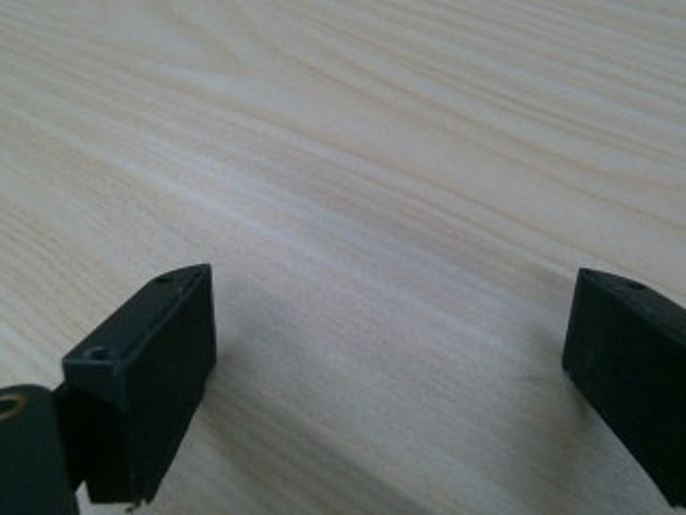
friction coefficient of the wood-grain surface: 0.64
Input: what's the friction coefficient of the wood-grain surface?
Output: it's 0.64
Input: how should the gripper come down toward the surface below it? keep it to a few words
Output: slowly, without scraping the surface
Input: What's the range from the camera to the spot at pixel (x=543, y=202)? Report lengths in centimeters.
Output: Roughly 12.5 cm.
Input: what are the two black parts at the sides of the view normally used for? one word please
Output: gripping
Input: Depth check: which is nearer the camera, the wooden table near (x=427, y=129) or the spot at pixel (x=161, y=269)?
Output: The spot at pixel (x=161, y=269).
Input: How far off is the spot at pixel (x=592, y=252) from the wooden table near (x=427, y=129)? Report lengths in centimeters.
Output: Roughly 5.6 cm.
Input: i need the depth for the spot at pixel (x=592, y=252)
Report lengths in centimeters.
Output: Roughly 11.7 cm.
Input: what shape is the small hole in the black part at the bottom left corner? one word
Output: round
